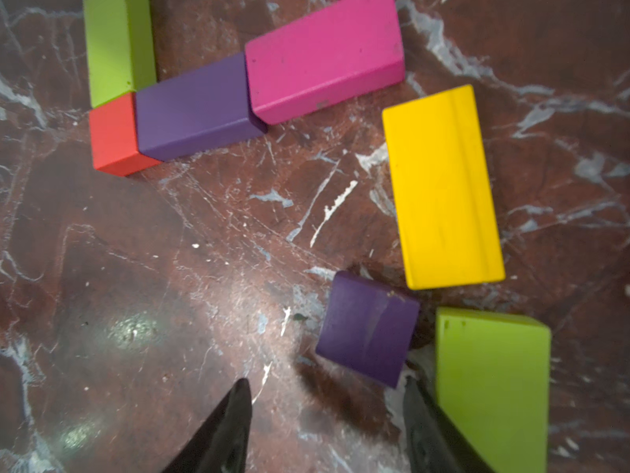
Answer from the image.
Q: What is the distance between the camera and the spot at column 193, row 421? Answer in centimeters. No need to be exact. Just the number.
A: 13
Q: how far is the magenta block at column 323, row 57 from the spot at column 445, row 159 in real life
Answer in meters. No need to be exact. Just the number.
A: 0.06
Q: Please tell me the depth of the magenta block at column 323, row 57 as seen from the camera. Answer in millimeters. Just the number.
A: 100
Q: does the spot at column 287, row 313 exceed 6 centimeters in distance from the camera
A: Yes.
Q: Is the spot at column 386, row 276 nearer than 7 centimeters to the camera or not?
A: No.
